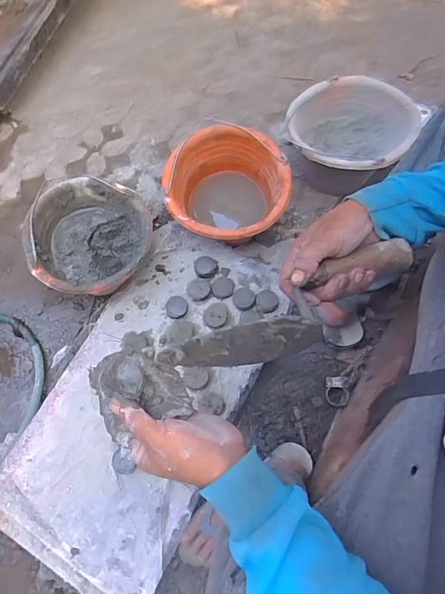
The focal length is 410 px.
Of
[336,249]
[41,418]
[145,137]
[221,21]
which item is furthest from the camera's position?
[221,21]

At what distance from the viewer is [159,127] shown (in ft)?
3.509

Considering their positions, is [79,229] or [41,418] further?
[79,229]

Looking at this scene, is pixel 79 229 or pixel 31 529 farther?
pixel 79 229

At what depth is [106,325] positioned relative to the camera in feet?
2.646

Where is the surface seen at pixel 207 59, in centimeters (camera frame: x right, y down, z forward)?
(-4.6, -68.1, 116.0)

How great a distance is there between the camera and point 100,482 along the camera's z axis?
2.303 ft

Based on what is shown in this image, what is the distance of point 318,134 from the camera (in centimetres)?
96.9

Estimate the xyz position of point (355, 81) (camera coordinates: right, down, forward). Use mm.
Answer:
(278, -460, 885)

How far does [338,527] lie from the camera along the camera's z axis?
397 millimetres

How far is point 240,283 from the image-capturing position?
2.708ft

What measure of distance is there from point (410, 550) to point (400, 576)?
2.4 centimetres

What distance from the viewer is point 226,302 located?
81.2cm

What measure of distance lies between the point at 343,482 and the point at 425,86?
104.8 cm

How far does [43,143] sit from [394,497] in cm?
109.6

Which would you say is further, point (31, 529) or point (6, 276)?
point (6, 276)

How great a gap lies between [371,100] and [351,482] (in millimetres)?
813

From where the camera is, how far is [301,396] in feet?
2.698

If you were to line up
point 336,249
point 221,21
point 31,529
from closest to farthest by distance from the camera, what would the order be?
point 336,249 < point 31,529 < point 221,21

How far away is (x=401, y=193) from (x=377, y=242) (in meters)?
0.054

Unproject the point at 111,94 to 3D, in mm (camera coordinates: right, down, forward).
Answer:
(-312, -566, 1117)

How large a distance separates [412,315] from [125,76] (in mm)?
967

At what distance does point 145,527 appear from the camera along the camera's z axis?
676 mm
